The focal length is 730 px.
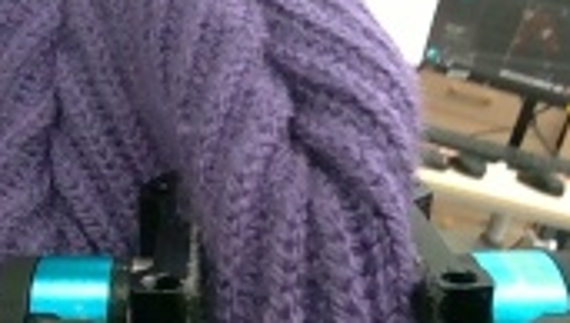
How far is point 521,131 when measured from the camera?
1.835 metres

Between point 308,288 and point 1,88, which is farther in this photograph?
point 1,88

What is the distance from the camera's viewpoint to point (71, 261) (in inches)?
3.40

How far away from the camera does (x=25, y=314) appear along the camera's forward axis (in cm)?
7.9

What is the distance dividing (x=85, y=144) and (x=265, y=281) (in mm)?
38

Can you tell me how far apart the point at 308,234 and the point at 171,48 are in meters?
0.031

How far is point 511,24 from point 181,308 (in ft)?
5.678

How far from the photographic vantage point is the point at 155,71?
0.322 ft

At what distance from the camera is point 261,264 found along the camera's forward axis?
8.5 centimetres

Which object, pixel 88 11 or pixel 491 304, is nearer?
pixel 491 304

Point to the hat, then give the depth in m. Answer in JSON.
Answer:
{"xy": [1, 138], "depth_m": 0.121}

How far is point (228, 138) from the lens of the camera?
9.0 cm

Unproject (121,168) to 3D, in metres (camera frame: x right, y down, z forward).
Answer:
(-0.024, 0.001, 0.103)

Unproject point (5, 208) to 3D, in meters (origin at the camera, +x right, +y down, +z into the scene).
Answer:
(-0.047, 0.008, 0.117)

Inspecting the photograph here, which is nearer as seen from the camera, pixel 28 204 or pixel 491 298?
pixel 491 298

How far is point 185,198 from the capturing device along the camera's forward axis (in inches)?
3.72

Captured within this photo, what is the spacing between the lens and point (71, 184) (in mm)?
102

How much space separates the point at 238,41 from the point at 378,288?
36 mm
